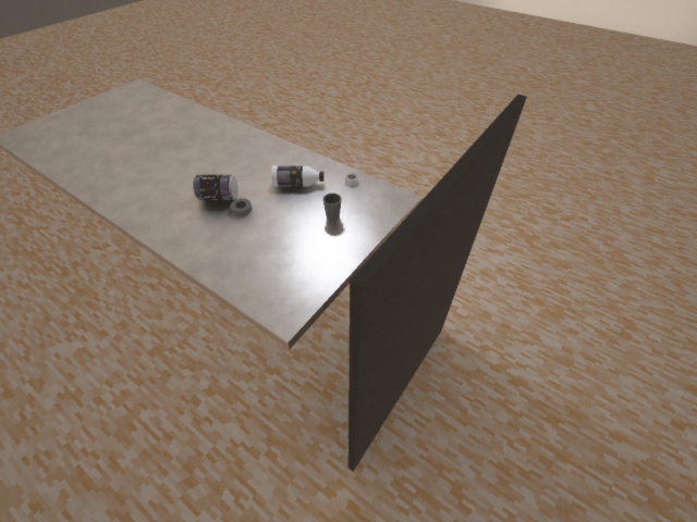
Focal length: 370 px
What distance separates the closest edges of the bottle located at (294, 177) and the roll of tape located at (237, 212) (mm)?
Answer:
93
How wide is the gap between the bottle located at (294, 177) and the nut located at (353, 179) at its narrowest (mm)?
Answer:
65
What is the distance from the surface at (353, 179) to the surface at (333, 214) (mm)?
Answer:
180
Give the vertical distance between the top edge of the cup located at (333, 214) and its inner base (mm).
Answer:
65
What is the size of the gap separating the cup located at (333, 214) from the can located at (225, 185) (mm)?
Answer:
273
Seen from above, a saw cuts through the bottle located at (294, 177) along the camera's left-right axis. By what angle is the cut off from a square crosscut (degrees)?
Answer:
90
